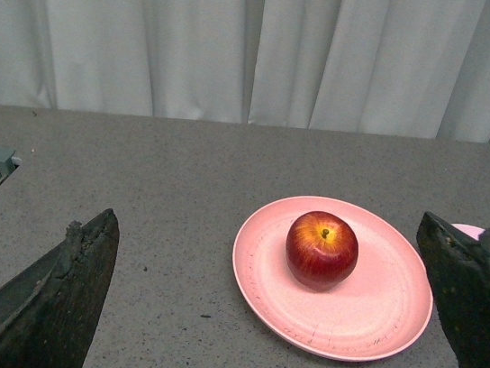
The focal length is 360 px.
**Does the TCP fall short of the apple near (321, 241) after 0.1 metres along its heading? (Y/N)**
Y

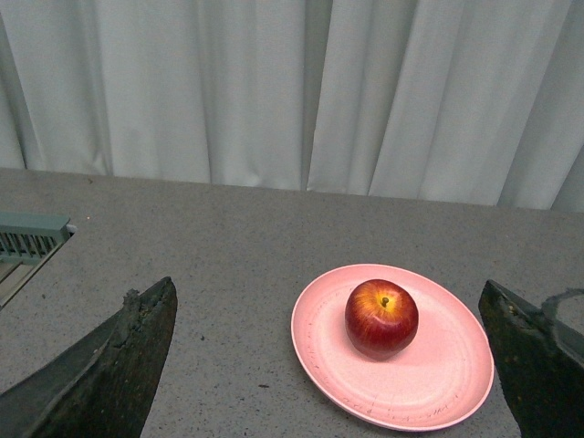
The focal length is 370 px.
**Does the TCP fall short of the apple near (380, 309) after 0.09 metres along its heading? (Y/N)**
Y

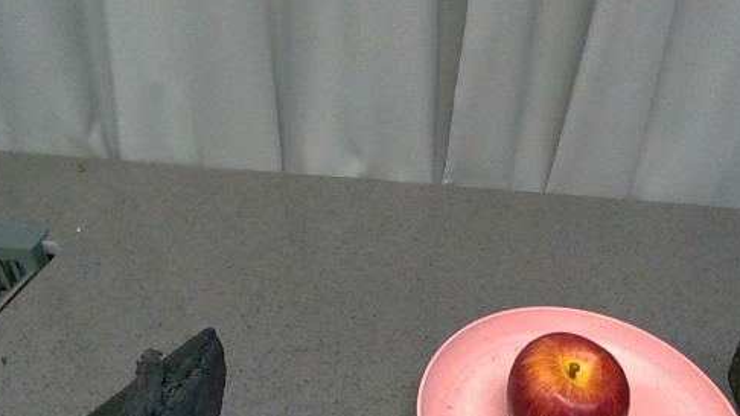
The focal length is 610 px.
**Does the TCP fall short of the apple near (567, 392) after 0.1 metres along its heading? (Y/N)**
Y

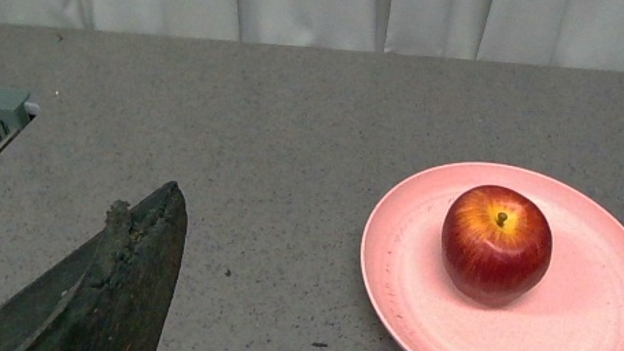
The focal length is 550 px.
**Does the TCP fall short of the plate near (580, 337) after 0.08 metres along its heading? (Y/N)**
Y

